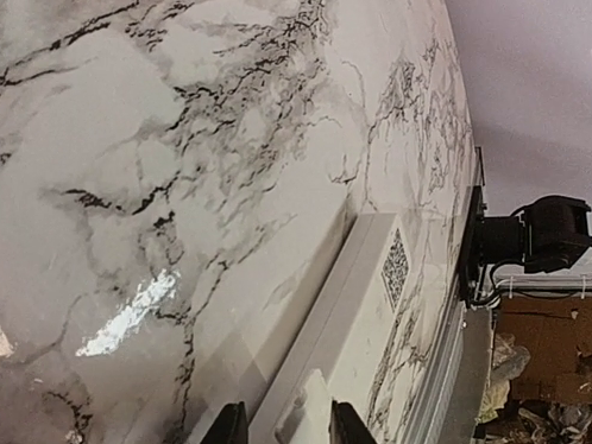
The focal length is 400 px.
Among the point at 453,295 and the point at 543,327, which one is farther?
the point at 543,327

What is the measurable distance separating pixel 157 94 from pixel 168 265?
0.042 metres

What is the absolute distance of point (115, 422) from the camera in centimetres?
7.7

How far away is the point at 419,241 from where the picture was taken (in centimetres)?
27.5

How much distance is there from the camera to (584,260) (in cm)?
39.7

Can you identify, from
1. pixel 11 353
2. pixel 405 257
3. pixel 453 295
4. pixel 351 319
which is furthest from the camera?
pixel 453 295

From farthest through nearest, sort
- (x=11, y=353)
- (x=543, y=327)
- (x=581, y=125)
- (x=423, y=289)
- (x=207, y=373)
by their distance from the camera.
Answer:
(x=543, y=327) → (x=581, y=125) → (x=423, y=289) → (x=207, y=373) → (x=11, y=353)

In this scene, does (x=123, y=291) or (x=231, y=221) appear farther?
(x=231, y=221)

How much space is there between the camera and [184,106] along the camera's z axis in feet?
0.321

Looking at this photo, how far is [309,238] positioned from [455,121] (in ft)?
1.205

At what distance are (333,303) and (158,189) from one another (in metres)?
0.078

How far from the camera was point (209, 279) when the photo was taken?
10.5cm

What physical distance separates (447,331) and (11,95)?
401 millimetres

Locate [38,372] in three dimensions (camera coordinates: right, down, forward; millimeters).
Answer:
(-49, 29, 63)

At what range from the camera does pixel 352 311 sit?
0.136 meters

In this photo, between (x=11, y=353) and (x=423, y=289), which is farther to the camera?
(x=423, y=289)

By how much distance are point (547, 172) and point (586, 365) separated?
2387 mm

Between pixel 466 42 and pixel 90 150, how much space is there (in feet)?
2.028

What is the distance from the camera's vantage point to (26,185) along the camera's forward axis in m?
0.063

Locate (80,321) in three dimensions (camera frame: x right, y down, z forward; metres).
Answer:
(-0.044, 0.020, 0.072)

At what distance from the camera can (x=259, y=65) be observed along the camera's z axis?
0.408 ft

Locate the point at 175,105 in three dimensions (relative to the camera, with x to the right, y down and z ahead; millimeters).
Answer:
(-30, -29, 95)

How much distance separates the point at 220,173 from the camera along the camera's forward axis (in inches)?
4.30
